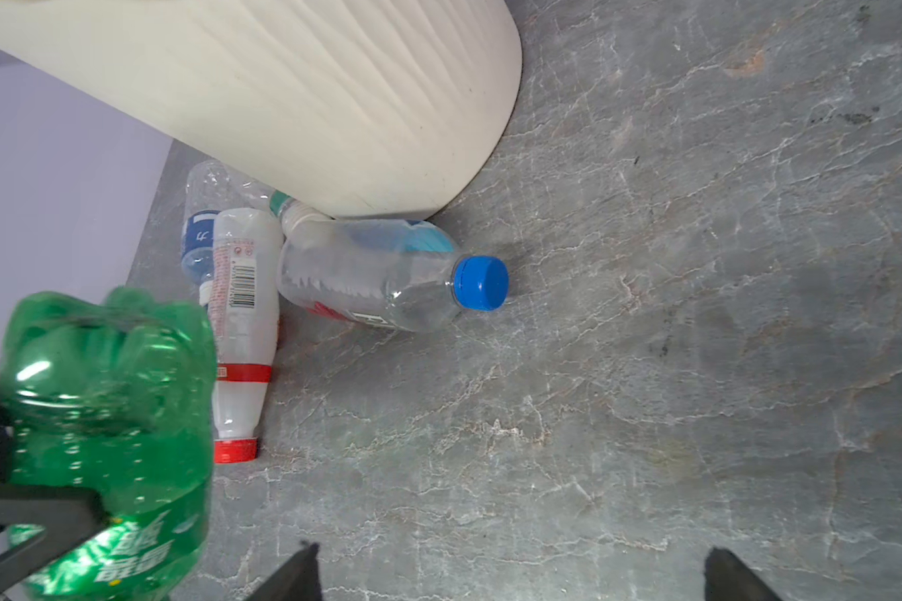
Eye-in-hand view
- Scanning the image from left to right, would you reach the red cap located at column 236, row 451 before or after the gripper?
[a] before
[b] after
- a
- After mirroring the image horizontally, which of the two has the smaller x coordinate, the red cap located at column 236, row 451 or the blue cap located at column 482, row 284?
[a] the red cap
[b] the blue cap
- b
